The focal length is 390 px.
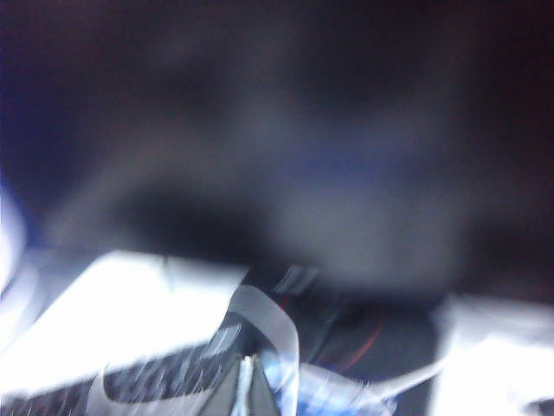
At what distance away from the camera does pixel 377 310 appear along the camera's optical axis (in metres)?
0.460

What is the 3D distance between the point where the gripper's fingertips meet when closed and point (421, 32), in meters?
0.186

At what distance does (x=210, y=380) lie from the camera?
15.66 inches

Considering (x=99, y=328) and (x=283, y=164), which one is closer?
(x=283, y=164)

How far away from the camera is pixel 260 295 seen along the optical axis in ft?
1.662

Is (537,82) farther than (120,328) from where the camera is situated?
No

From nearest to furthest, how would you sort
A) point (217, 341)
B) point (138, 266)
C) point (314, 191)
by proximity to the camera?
point (314, 191), point (217, 341), point (138, 266)

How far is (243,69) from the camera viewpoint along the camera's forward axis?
24.7 centimetres

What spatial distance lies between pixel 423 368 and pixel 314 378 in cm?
11.0

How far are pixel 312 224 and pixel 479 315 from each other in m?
0.259

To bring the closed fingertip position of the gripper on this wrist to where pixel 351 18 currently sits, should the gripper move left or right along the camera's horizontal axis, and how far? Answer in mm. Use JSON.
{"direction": "right", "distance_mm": 46}

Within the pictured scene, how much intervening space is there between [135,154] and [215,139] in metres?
0.080

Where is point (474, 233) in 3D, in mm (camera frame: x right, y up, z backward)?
(132, -18, -271)

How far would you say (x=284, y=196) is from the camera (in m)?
0.299

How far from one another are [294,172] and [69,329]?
444mm

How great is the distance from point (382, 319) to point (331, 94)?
30.1cm

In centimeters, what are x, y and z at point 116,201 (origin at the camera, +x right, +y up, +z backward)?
(-15.5, 0.5, -36.9)

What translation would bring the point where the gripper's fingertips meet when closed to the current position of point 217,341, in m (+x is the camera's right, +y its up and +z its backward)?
(-0.062, -0.112, -0.340)

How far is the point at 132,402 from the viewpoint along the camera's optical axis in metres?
0.395

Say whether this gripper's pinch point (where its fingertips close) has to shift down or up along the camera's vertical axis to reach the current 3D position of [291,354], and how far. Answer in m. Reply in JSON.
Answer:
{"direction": "down", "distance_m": 0.123}

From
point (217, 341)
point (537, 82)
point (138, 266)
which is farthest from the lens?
point (138, 266)

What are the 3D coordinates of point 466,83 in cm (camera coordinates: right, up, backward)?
(10.0, 6.7, -21.5)

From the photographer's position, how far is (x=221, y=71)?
251 millimetres

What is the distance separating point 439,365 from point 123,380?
12.89 inches

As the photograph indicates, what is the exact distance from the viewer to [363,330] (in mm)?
443

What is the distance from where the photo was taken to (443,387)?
0.383 meters
